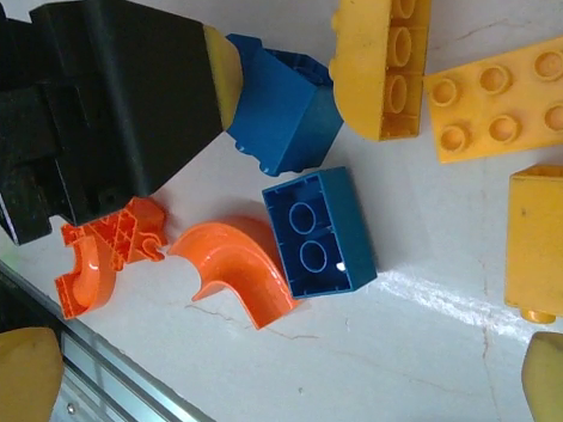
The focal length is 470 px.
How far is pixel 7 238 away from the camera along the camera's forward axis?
44.5 cm

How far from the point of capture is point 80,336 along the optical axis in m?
0.380

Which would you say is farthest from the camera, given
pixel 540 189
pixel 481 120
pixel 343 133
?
pixel 343 133

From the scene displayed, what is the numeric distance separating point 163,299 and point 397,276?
164 mm

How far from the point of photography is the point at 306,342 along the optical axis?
0.228 m

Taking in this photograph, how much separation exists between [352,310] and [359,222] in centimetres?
4.3

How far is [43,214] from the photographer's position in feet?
0.430

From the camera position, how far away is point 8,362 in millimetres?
81

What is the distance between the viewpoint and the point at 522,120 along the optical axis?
0.143 m

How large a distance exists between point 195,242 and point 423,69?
0.141 m

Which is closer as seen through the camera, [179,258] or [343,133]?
[343,133]

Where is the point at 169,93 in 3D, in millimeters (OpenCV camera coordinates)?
(-34, -36, 143)

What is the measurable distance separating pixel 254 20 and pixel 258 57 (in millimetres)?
49

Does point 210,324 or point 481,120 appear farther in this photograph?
point 210,324

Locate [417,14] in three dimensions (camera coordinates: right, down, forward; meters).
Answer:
(0.048, -0.069, 0.160)

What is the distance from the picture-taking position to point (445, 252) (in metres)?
0.177

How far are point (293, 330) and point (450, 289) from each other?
84 mm

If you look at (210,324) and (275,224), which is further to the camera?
(210,324)

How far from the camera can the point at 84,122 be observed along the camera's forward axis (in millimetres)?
134

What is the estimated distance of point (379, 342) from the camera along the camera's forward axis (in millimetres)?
202

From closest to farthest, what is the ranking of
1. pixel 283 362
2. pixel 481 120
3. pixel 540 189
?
pixel 540 189, pixel 481 120, pixel 283 362

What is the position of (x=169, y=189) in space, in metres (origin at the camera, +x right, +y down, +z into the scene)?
(-0.066, -0.013, 0.276)

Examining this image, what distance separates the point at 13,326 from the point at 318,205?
372mm
